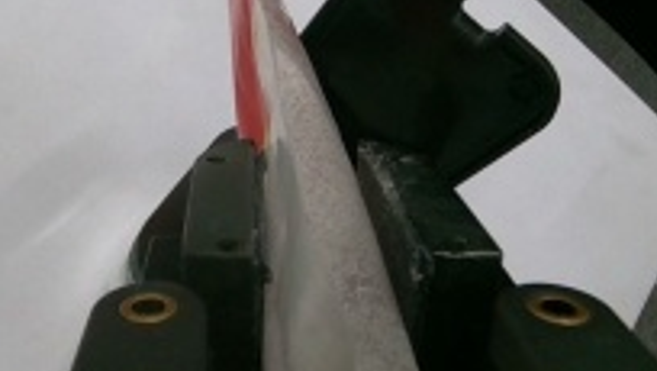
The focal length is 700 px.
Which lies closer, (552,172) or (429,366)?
(429,366)

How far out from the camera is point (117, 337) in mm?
69

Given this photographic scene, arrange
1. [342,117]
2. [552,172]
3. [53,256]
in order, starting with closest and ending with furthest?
1. [342,117]
2. [53,256]
3. [552,172]

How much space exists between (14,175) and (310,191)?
0.226 m

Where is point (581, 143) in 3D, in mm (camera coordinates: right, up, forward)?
(146, 25, 433)

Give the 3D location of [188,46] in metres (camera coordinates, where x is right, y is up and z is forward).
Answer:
(-0.070, 0.069, 0.341)

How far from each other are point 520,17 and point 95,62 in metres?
0.266

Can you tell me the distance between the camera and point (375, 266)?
89 mm

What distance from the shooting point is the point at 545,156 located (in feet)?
1.368

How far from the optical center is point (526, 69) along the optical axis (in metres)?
0.204

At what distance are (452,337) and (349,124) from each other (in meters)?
0.164

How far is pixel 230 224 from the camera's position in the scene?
0.088 m

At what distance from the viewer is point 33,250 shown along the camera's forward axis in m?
0.274

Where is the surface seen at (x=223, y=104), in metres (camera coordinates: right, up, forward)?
(-0.052, 0.039, 0.338)

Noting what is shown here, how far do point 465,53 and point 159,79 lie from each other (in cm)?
17.0

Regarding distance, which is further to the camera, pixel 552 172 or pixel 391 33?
pixel 552 172

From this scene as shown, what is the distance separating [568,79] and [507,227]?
11.8 cm

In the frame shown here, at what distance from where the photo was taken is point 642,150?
17.84 inches

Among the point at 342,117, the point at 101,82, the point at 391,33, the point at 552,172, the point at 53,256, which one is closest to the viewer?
the point at 391,33

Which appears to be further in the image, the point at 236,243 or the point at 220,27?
the point at 220,27

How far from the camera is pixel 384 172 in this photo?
10.4 cm

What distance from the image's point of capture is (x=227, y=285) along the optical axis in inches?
3.21

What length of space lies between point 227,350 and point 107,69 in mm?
263
